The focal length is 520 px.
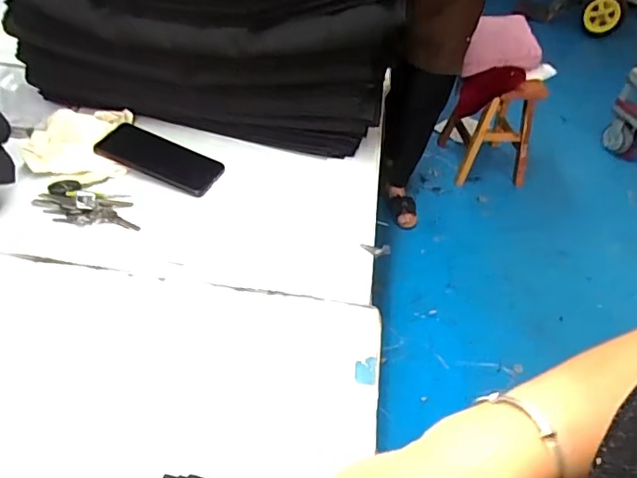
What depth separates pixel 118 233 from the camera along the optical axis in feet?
2.08

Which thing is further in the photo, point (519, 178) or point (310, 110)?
point (519, 178)

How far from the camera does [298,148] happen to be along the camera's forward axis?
78.4 centimetres

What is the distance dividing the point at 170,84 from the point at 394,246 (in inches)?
53.05

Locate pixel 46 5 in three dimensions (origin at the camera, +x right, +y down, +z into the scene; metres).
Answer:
(-0.342, -0.295, 0.655)

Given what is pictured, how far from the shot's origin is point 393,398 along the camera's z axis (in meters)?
1.42

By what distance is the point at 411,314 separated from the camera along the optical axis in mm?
1677

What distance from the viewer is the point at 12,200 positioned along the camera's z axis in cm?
65.7

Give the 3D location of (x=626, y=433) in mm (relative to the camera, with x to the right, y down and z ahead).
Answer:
(103, 65, 174)

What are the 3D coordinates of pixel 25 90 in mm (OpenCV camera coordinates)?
(-461, -234, 817)

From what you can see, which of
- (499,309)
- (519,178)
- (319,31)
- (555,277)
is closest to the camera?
(319,31)

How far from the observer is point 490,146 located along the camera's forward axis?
246.8cm

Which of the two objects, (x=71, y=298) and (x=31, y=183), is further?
(x=31, y=183)

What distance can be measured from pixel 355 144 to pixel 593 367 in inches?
20.50

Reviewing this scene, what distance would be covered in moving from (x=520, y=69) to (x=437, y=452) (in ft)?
6.97

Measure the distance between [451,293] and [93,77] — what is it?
54.88 inches

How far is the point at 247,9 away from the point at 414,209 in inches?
61.68

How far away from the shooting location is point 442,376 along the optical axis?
1480 mm

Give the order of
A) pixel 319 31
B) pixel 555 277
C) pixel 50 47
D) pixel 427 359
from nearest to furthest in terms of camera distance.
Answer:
pixel 319 31, pixel 50 47, pixel 427 359, pixel 555 277

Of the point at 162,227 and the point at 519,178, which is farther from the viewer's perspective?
the point at 519,178

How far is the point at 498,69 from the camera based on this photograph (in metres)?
2.08

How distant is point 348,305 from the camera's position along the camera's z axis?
57.1cm

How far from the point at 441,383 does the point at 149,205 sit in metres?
1.08
